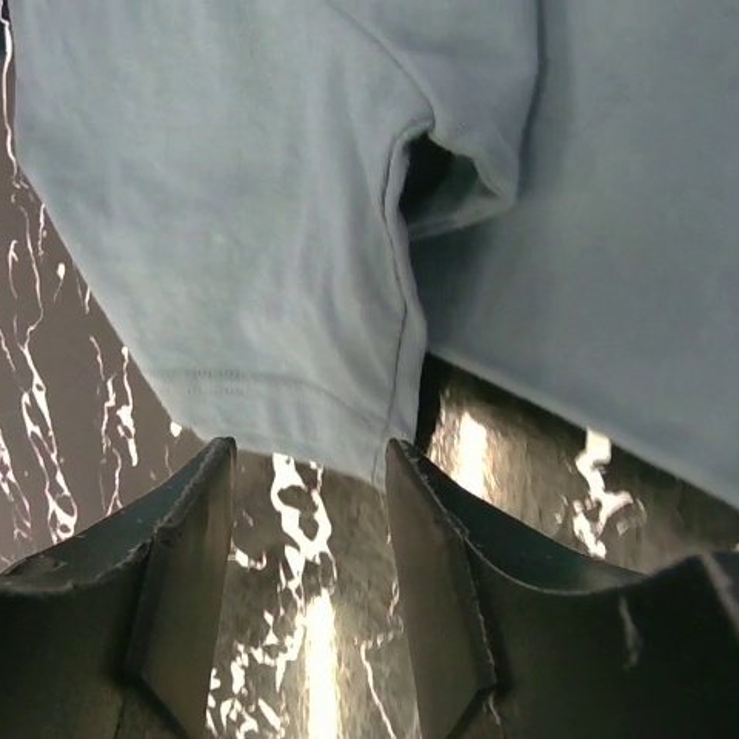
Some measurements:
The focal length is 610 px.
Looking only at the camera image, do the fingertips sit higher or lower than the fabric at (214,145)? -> lower
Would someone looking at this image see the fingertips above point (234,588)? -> yes
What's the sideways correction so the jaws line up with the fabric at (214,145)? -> 3.1 centimeters to the left
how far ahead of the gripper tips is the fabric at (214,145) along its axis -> 10.5 centimeters
